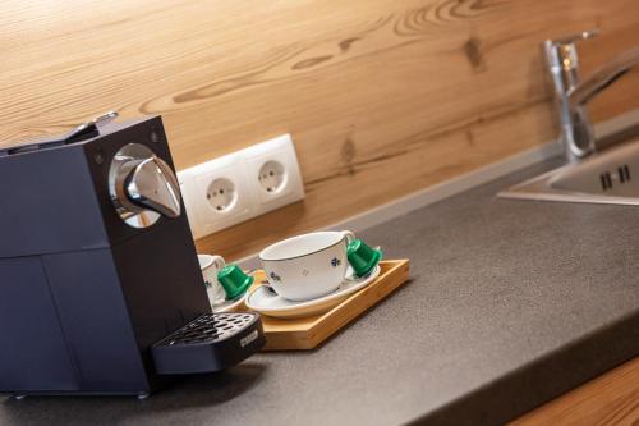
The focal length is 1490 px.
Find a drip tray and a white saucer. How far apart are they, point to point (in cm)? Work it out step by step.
Drip tray: pixel (210, 343), depth ~ 142.6 cm
White saucer: pixel (304, 307), depth ~ 154.2 cm
Offset across the image ~ 9.3 cm
Depth offset = 154.2 - 142.6 = 11.6 cm
Straight-line distance = sqrt(offset across the image**2 + depth offset**2) = sqrt(9.3**2 + 11.6**2) = 14.9 cm
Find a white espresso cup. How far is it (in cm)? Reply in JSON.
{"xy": [307, 264], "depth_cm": 154.9}
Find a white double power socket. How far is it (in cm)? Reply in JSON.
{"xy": [240, 186], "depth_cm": 182.0}
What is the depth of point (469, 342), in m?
1.412
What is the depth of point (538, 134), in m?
2.124
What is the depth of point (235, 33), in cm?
181.4
